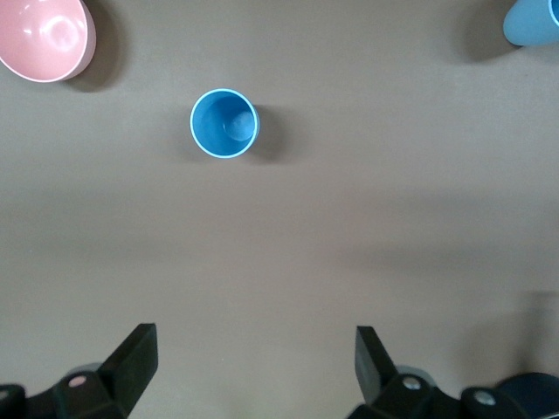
the bright blue cup at <224, 123> depth along approach from the jaw tips	0.34 m
TCP aim correction toward the bright blue cup at <224, 123>	0.07 m left / 0.15 m up
